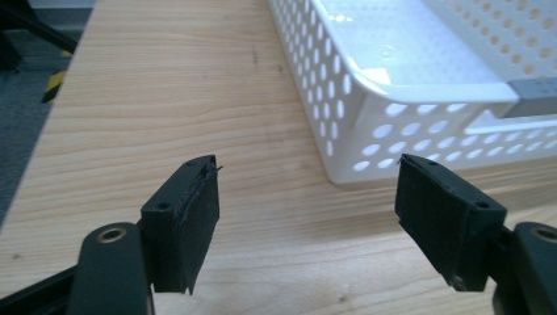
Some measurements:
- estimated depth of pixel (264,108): 215 millimetres.
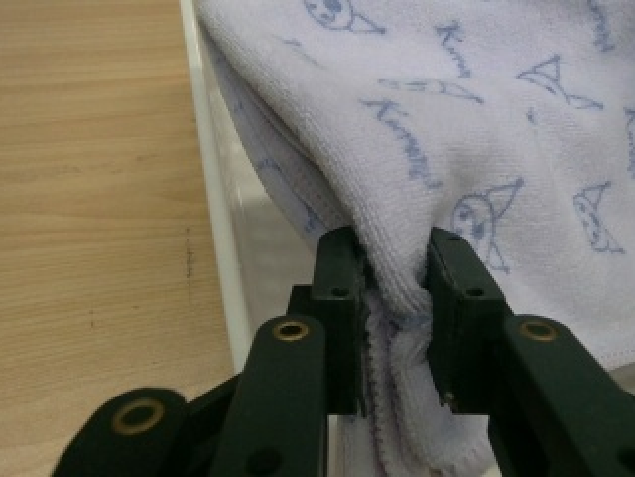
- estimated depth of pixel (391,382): 93 millimetres.
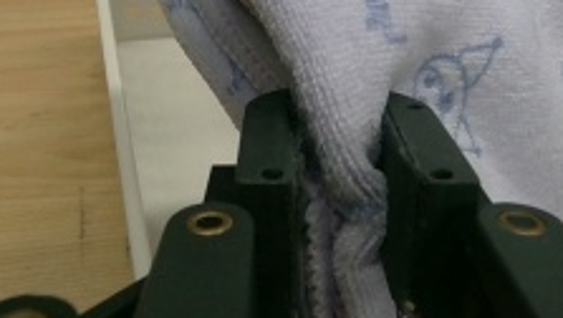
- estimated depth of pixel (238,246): 67 millimetres.
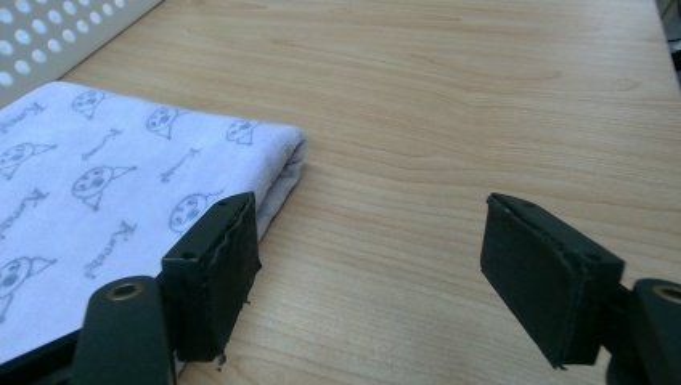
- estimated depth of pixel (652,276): 141 millimetres.
